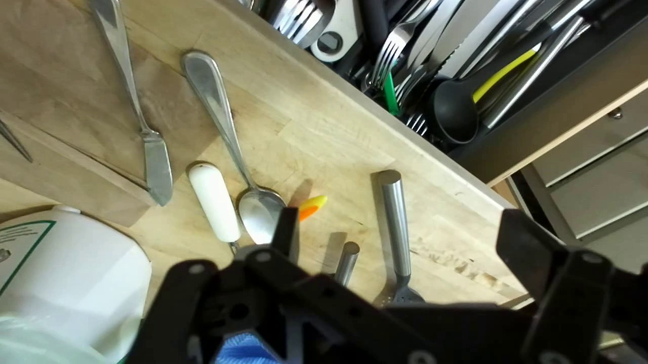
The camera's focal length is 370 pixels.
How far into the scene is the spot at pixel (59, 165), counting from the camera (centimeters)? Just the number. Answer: 33.6
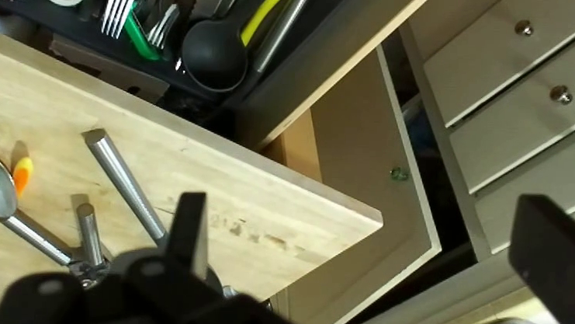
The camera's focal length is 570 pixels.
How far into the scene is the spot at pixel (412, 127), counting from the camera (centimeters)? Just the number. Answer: 131.1
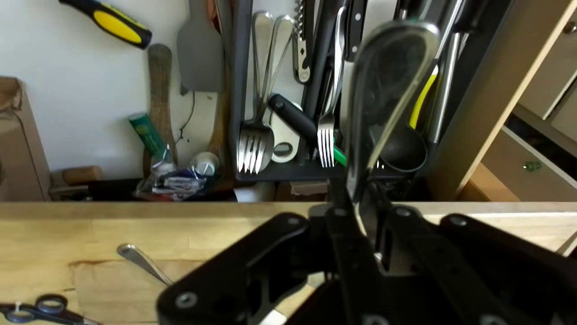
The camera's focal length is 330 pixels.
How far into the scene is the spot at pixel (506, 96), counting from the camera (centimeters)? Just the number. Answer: 44.5
